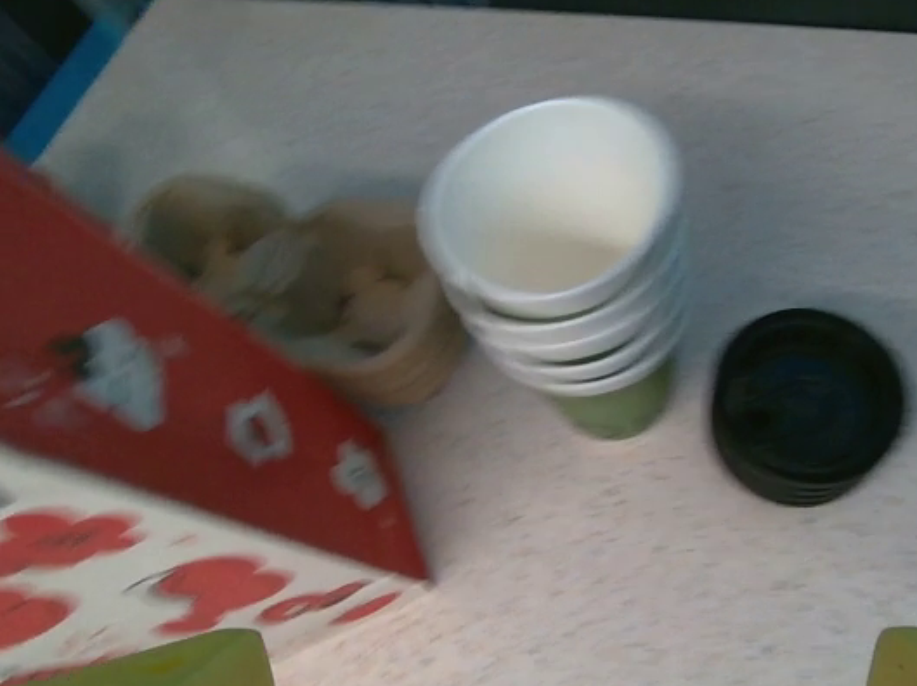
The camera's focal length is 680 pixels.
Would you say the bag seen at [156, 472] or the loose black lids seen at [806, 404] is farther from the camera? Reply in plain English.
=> Of the bag seen at [156, 472] and the loose black lids seen at [806, 404], the one farther from the camera is the loose black lids.
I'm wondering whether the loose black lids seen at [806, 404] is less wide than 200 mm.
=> yes
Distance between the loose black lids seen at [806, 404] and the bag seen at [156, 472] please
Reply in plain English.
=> The 3D distance between the loose black lids seen at [806, 404] and the bag seen at [156, 472] comes to 275 mm.
